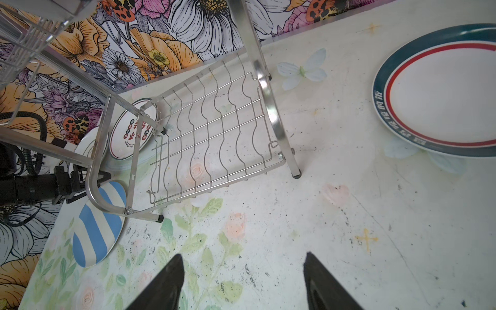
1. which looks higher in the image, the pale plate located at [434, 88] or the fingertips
the pale plate located at [434, 88]
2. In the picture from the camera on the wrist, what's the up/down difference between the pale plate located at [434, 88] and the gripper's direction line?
up: 6 centimetres
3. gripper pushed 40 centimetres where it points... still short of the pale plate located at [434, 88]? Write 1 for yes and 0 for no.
0
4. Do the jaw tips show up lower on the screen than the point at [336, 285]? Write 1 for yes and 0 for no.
0
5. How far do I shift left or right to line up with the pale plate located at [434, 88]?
right: 29 centimetres
